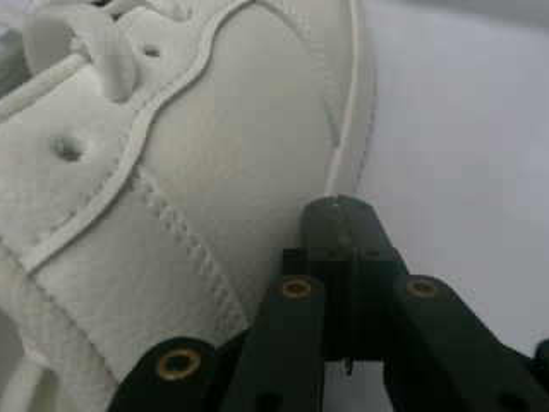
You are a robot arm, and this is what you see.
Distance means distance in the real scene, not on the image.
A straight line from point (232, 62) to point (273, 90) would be 14 millimetres long.
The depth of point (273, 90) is 107 millimetres.
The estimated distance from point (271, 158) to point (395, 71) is 91 millimetres.
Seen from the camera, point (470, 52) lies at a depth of 148 millimetres.
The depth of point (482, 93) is 142 millimetres.
